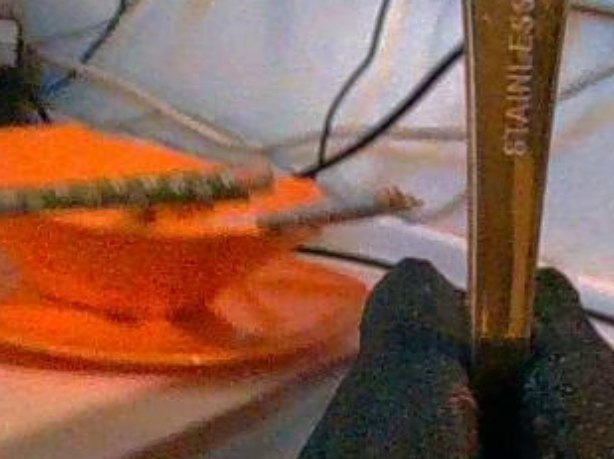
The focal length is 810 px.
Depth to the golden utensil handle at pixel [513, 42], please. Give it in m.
~0.070 m
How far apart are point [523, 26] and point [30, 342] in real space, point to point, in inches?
~11.3 in
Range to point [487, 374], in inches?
~3.0 in
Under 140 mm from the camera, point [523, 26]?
Yes
